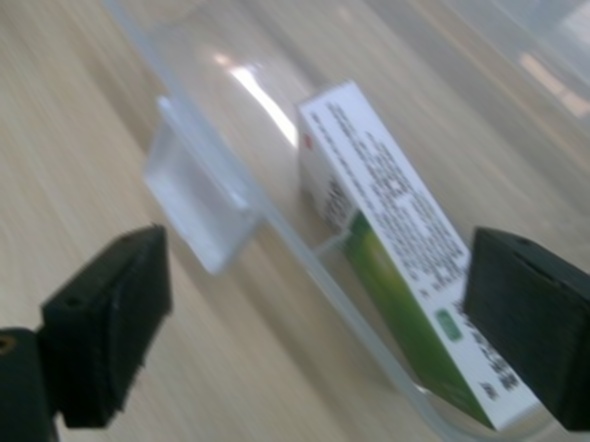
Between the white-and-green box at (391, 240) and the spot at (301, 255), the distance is 10.3 cm.
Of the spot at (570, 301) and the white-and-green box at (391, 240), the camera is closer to the spot at (570, 301).
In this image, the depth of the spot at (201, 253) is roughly 19.5 cm.
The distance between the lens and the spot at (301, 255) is 25.0 cm.
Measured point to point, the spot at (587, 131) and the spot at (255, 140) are 21.7 cm apart.
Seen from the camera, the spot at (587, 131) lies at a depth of 26.7 cm.
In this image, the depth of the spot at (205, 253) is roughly 19.3 cm.
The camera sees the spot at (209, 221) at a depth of 18.5 cm.
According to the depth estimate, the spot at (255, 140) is 26.9 cm from the camera.
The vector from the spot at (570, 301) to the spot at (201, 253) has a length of 15.5 cm.
